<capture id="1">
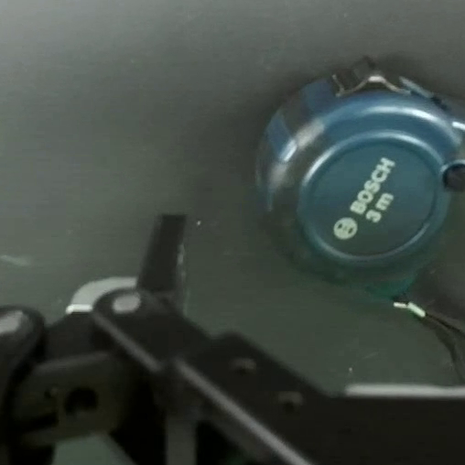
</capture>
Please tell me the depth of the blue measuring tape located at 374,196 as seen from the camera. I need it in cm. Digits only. 18.6
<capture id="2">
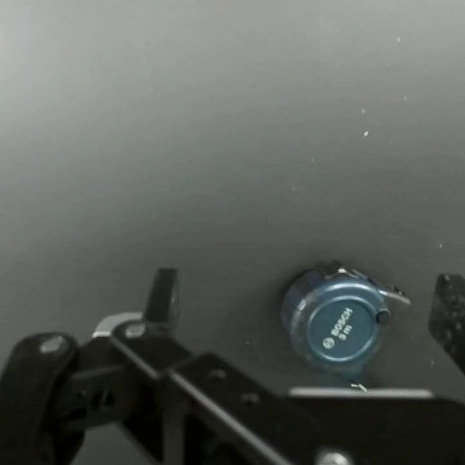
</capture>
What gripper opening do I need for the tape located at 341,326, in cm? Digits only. 6.1
